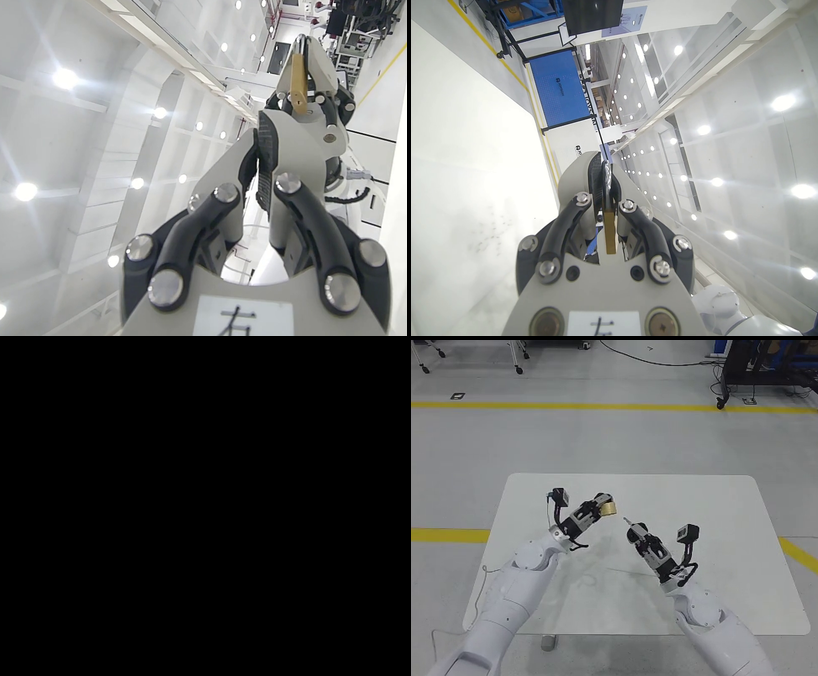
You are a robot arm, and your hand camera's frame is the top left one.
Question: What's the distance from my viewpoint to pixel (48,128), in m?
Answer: Looks like 3.176 m.

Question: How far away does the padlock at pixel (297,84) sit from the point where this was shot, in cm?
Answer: The depth is 17.6 cm.

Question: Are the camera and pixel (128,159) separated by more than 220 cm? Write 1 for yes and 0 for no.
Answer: 1

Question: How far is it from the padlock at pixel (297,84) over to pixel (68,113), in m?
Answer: Looks like 3.667 m.

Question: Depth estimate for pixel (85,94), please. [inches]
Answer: About 132.5 in from the camera.

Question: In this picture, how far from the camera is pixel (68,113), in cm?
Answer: The depth is 330.2 cm.

